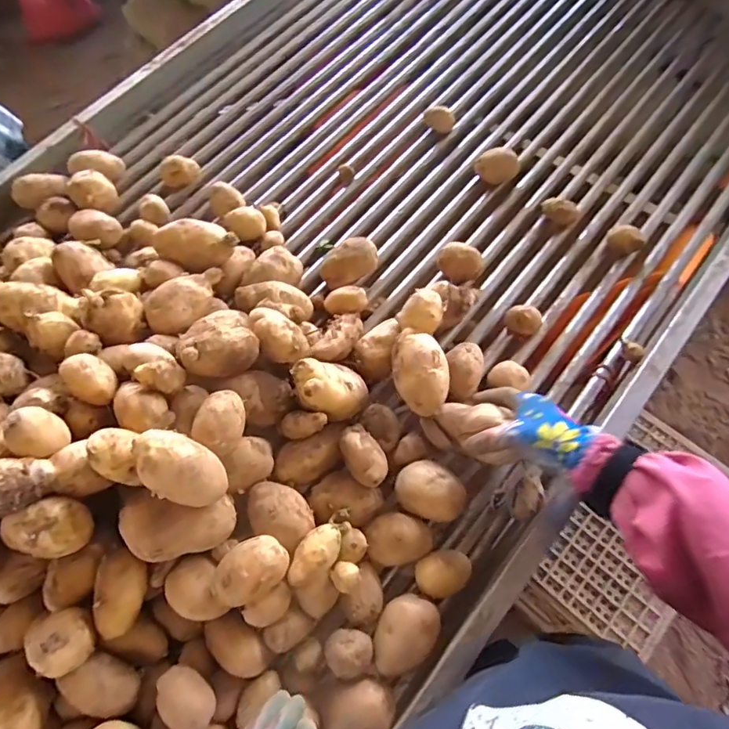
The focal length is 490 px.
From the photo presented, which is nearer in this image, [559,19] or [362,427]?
[362,427]

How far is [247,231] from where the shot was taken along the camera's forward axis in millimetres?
781

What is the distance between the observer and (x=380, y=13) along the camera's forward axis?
3.680ft

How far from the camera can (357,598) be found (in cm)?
52.8

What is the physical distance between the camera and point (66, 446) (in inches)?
20.40

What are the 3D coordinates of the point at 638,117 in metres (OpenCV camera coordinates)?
(0.496, -0.446, 0.899)

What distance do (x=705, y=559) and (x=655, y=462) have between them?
83 mm

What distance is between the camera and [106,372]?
556 millimetres

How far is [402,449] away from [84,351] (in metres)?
0.398

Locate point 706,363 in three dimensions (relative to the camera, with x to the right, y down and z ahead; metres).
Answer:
(1.211, -0.002, 1.746)

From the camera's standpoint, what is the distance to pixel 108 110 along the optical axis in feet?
2.940

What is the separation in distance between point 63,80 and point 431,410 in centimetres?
251.4

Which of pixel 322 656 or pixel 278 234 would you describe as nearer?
pixel 322 656

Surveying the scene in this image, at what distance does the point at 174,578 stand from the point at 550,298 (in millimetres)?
619

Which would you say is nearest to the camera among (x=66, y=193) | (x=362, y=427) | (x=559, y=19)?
(x=362, y=427)

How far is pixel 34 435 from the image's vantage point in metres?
0.489

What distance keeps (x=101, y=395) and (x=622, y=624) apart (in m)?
1.087

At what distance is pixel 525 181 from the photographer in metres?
0.835

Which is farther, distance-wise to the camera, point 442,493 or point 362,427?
point 362,427

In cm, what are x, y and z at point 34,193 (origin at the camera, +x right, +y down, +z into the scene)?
(-55.0, -28.6, 81.9)

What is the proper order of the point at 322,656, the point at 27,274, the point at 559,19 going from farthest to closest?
the point at 559,19 → the point at 27,274 → the point at 322,656

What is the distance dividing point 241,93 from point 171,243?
1.741 ft

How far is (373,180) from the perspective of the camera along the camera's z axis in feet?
2.860
